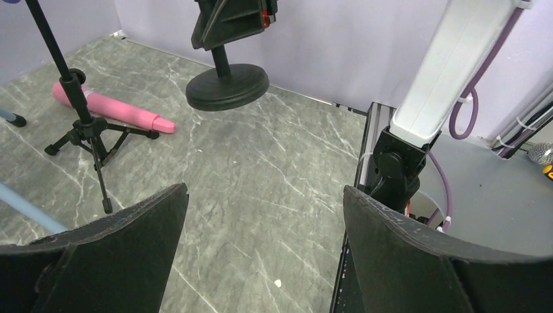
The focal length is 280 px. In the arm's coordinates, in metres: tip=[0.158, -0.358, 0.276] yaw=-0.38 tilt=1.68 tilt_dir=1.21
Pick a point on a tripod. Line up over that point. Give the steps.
Tripod: at (89, 126)
Where the gripper would land: below the image
Offset right in the image ≈ -0.236 m
Offset up in the image ≈ 0.208 m
Image right, in the arm's axes = (cos(yaw), sin(yaw)) = (cos(-0.38), sin(-0.38)) = (0.929, -0.371)
Image up, in the arm's axes = (-sin(yaw), cos(yaw)) = (0.371, 0.929)
Move = offset right * image right + offset up * image up = -0.236 * (0.929, -0.371) + 0.208 * (0.371, 0.929) = (-0.142, 0.281) m
Target = tip + move = (0.158, -0.358) + (-0.142, 0.281) = (0.016, -0.077) m
Length of the move = sqrt((-0.142)^2 + 0.281^2) = 0.315 m
Already lined up (within 0.02 m)? 0.315 >= 0.02, so no
